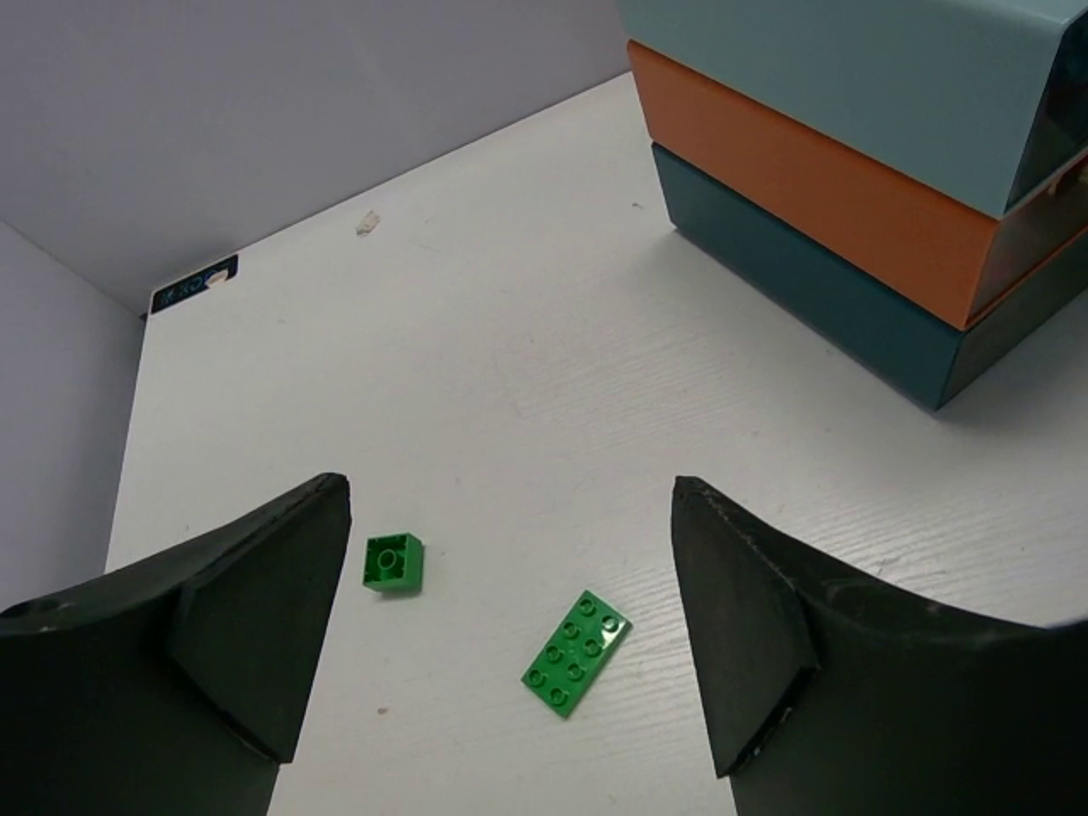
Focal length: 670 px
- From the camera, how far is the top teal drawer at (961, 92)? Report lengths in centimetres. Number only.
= 21.8
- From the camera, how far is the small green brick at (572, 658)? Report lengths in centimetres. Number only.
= 37.3
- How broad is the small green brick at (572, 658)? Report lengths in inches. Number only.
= 1.3
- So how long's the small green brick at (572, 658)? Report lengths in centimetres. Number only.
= 6.2
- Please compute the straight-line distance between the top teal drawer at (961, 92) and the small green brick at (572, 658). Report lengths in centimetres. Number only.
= 31.2
